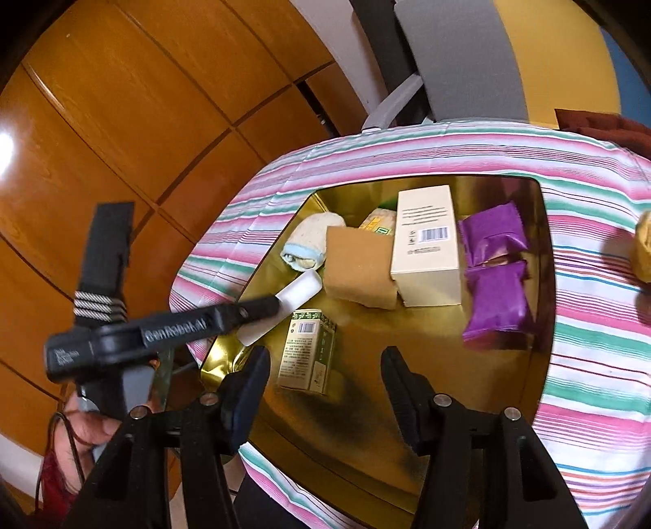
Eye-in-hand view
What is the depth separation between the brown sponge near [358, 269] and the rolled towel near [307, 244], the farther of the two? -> 2.8 inches
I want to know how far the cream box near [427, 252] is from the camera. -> 6.5 inches
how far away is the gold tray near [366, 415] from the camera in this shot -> 6.9 inches
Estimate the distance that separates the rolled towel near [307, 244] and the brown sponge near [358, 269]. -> 3.5 inches
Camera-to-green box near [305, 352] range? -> 7.8 inches
